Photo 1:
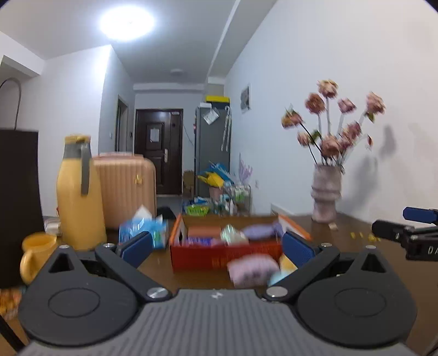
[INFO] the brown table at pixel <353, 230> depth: 0.639 metres
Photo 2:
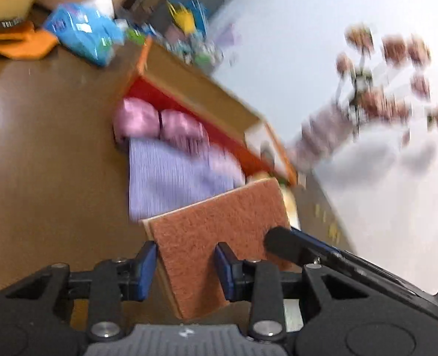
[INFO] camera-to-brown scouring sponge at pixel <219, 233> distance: 0.160 metres
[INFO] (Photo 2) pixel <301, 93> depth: 1.278 metres
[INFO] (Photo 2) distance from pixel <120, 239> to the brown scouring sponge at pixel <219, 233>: 0.112 metres
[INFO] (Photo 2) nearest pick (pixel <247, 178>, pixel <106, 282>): pixel <106, 282>
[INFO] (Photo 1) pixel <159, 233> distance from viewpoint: 0.516 metres
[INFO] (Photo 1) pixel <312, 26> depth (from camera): 0.940 metres
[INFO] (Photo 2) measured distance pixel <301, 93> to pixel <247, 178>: 0.995 metres
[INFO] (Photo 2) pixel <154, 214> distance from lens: 0.272 metres
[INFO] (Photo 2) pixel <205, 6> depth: 2.606 metres
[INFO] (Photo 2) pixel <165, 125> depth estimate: 0.325 metres
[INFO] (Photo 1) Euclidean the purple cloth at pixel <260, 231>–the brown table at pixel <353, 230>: 0.397 metres
